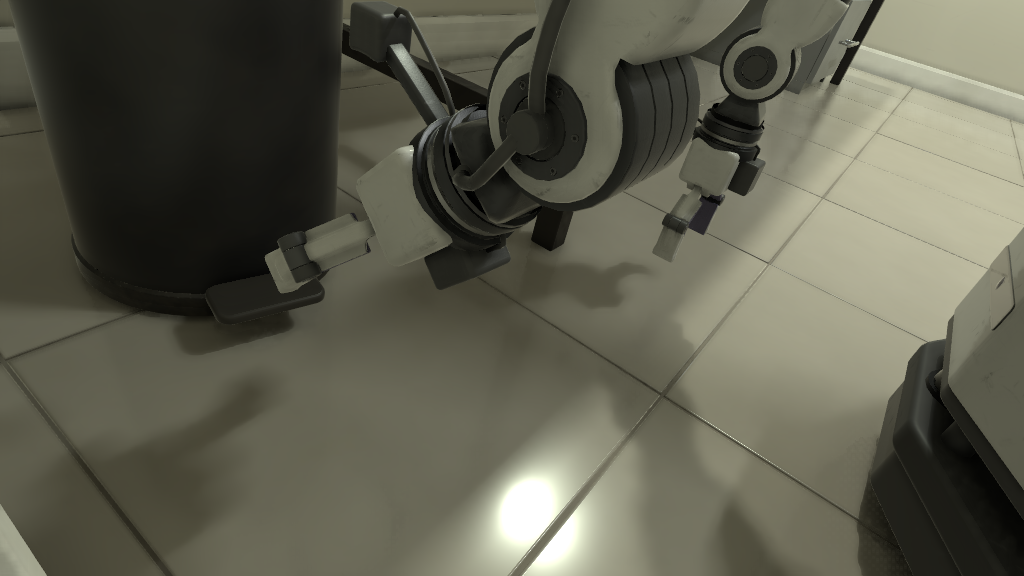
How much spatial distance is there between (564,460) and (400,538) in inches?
5.99

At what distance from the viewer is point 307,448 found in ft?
1.45

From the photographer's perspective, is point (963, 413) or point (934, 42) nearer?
point (963, 413)

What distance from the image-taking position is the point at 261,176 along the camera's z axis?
47.7 centimetres

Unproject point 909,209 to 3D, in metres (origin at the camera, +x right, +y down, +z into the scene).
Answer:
(0.848, -0.167, 1.209)

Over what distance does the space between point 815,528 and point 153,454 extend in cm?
52.9

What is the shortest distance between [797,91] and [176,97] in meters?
2.03

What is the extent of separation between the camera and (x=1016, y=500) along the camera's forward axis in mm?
354

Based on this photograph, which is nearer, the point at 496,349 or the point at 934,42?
the point at 496,349

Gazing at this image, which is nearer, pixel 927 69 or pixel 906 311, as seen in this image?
pixel 906 311

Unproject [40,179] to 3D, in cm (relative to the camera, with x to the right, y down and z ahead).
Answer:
(-53.9, -12.4, 64.8)

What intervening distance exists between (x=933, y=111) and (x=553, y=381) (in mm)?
2464

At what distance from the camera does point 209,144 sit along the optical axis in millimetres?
439

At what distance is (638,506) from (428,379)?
21.3 cm

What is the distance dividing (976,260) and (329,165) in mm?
1157

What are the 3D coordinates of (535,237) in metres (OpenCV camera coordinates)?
(0.031, -0.068, 0.759)

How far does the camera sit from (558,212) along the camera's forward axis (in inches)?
28.42

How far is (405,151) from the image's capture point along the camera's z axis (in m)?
0.27

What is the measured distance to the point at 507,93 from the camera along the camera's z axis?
0.21 meters

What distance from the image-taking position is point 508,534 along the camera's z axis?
418 millimetres

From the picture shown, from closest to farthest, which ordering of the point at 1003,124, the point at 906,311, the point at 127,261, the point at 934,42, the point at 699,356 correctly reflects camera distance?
the point at 127,261, the point at 699,356, the point at 906,311, the point at 1003,124, the point at 934,42

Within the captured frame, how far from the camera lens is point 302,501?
15.95 inches

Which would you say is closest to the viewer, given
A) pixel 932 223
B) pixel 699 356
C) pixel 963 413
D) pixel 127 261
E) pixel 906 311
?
pixel 963 413
